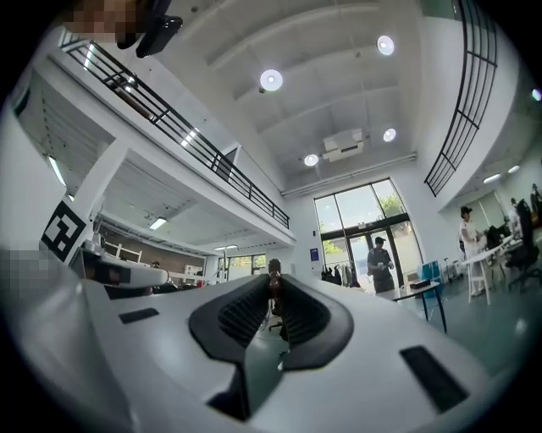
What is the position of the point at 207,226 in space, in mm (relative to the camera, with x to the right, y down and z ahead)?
(-2081, 387, 3624)

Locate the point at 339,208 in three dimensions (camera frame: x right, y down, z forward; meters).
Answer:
(2.673, -0.215, 4.972)

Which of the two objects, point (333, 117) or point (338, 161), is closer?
point (333, 117)

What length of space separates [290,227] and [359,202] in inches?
122.22

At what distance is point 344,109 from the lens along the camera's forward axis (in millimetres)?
3348

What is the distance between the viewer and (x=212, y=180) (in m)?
2.04

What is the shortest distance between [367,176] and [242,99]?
551.9 cm

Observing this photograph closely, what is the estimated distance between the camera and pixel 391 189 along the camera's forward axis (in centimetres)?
408.3

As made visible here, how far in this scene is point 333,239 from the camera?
4576mm

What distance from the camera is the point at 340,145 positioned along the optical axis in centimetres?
371.6

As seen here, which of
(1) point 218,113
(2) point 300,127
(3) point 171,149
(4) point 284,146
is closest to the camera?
(3) point 171,149

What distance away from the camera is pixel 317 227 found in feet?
16.16

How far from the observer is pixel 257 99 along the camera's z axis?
328.9 cm

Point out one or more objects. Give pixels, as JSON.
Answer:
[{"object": "hall", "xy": [378, 262]}]

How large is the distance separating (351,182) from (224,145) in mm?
5206

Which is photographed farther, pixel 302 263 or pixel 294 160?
pixel 294 160

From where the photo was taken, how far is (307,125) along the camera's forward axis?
402.9cm

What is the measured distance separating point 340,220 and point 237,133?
495.7 centimetres
